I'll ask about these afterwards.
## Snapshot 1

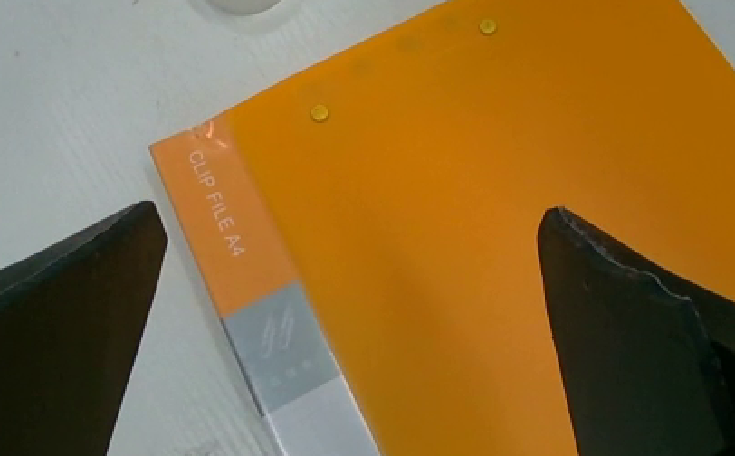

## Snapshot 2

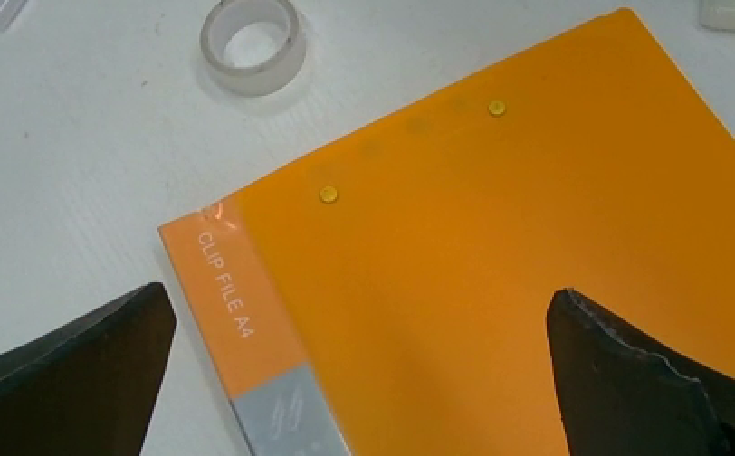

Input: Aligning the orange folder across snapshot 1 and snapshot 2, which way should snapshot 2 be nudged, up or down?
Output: up
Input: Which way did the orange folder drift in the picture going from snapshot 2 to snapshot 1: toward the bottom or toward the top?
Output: toward the top
